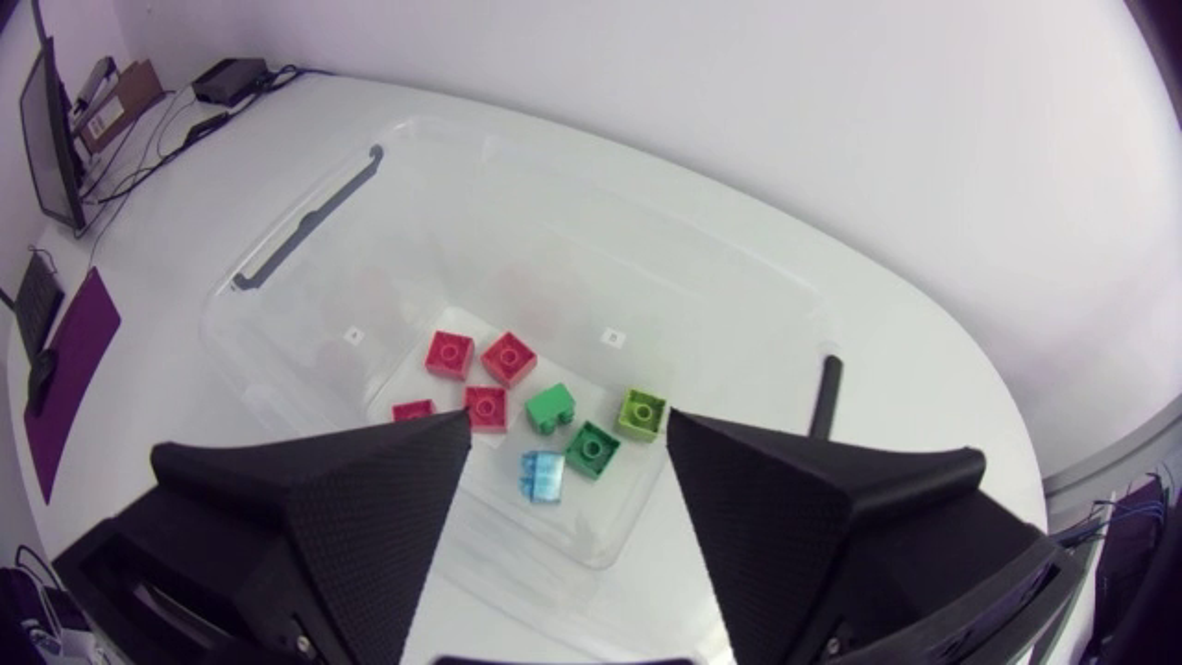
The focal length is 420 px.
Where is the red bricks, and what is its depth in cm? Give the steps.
Position in the image: (447, 351)
Edge pixels: (443, 378), (455, 333)
Apparent span = sqrt((455 - 443)^2 + (378 - 333)^2) = 47 px
Physical span: about 3.8 cm
Depth = focal length * physical span / apparent span = 420 * 3.8 / 47 = 34.0 cm
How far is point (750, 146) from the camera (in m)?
0.44
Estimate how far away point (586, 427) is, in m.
0.30
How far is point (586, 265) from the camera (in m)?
0.25
